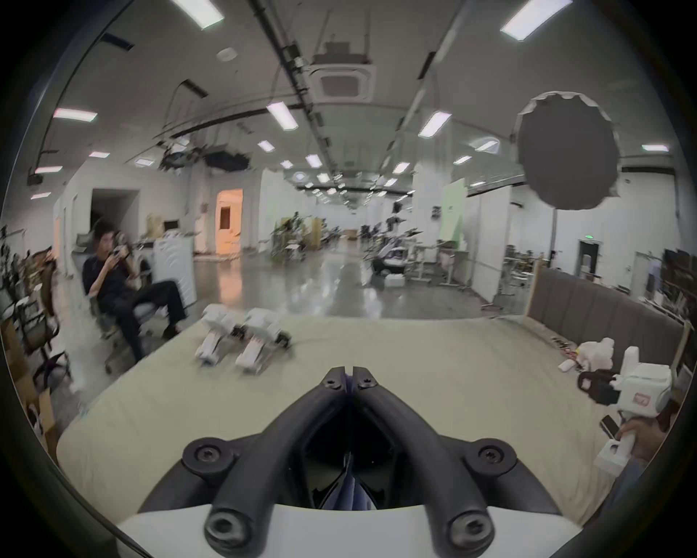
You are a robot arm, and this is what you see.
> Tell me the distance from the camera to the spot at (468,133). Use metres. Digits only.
4.8
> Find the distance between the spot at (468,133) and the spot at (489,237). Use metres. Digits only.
4.9
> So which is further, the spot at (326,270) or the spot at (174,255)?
spot at (326,270)
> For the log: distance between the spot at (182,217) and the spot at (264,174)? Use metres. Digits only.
3.1
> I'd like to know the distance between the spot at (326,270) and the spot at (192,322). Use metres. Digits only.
3.1
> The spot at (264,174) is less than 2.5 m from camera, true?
no
